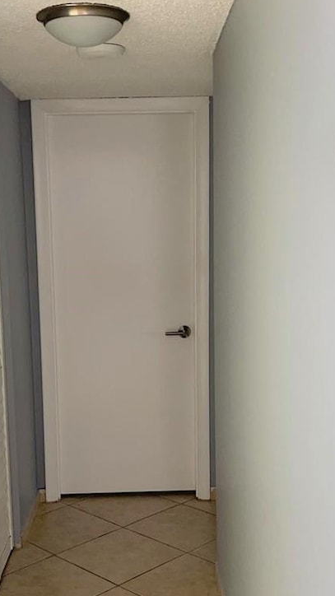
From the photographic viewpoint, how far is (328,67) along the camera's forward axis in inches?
45.5

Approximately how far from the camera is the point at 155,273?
4.16m

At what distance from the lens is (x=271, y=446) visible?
1705 millimetres

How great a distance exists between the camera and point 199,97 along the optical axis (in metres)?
4.03

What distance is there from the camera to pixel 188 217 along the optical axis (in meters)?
4.14

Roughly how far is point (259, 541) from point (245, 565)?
1.15 feet

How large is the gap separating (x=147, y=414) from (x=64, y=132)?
5.25 feet

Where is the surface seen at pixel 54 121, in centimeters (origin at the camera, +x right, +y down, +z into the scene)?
(-60, -93, 407)

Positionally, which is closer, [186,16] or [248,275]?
[248,275]

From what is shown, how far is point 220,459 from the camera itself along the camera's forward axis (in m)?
3.00

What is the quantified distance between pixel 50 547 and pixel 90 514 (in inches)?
17.7

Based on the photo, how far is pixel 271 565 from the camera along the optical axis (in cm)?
173

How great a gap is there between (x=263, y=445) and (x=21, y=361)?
231 centimetres

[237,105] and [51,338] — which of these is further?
[51,338]

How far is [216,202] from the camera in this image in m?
3.04

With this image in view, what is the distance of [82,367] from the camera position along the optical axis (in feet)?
13.8

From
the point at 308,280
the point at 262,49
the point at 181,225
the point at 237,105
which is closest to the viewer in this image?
the point at 308,280

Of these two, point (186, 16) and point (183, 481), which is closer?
point (186, 16)

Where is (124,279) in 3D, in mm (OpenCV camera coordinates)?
(-234, -100, 4162)

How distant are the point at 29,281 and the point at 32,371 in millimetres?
499

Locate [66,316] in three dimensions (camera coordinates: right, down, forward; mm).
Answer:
(-558, 102, 4173)

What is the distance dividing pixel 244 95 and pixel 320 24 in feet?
2.99

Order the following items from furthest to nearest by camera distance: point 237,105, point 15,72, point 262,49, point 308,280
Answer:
point 15,72 > point 237,105 > point 262,49 > point 308,280
